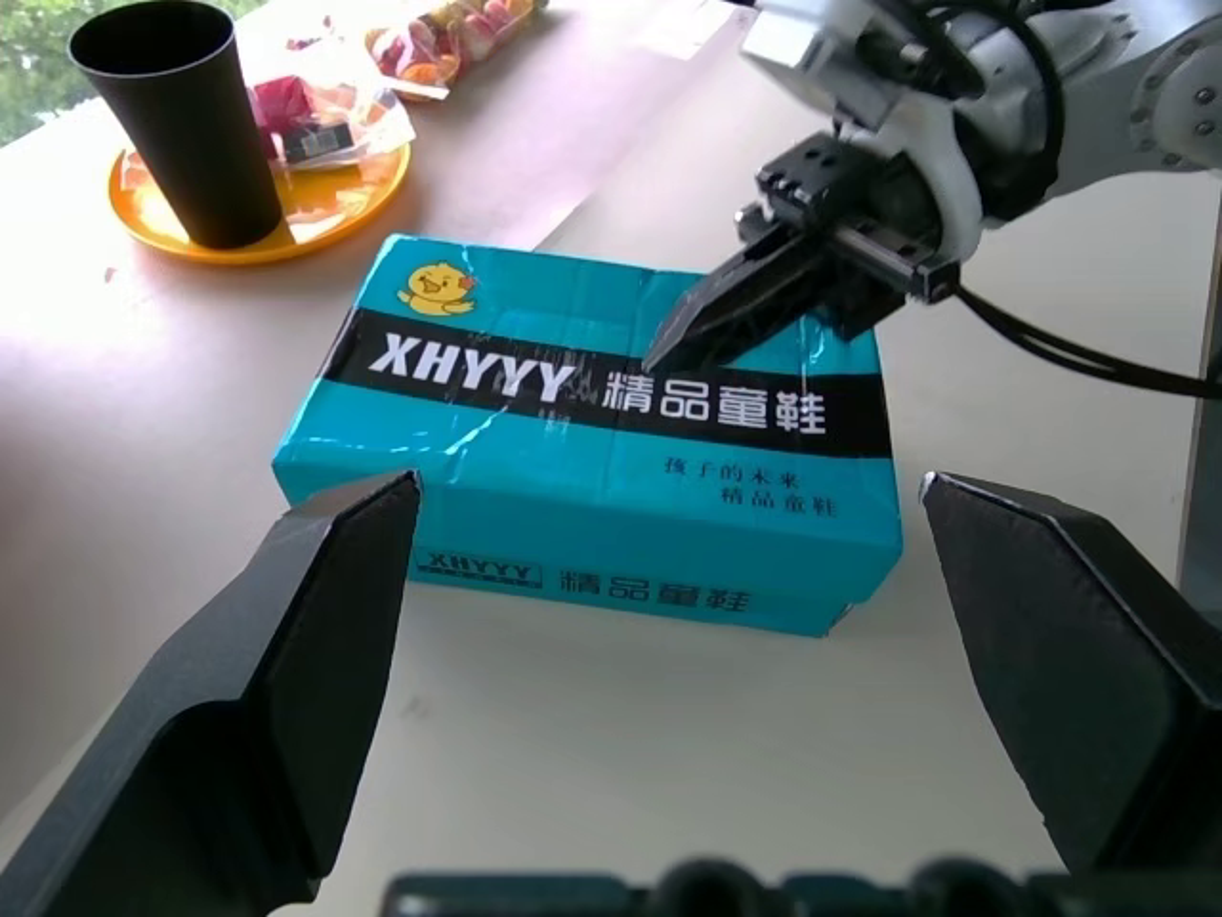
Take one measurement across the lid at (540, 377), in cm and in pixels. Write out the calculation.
Real size: about 22.2 cm
Endpoints: (333, 351), (886, 422)
Apparent size = sqrt((886 - 333)^2 + (422 - 351)^2) = 558 px
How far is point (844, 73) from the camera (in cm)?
20.5
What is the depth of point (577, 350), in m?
0.31
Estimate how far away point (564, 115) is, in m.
0.58
